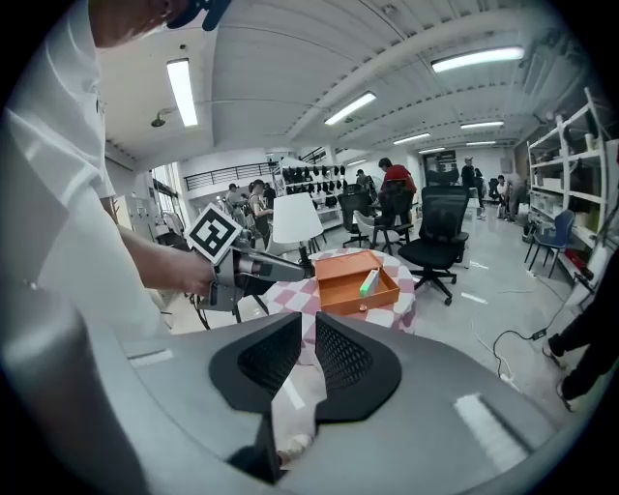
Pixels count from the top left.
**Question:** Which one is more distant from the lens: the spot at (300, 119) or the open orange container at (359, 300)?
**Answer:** the spot at (300, 119)

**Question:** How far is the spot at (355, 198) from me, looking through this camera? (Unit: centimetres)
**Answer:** approximately 216.7 centimetres

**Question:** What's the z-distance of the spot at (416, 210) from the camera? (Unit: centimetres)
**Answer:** approximately 387.5 centimetres

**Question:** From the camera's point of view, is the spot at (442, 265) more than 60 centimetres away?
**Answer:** yes

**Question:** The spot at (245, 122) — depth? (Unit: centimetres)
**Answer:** approximately 231.7 centimetres

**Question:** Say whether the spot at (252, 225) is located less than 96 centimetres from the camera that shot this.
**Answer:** no

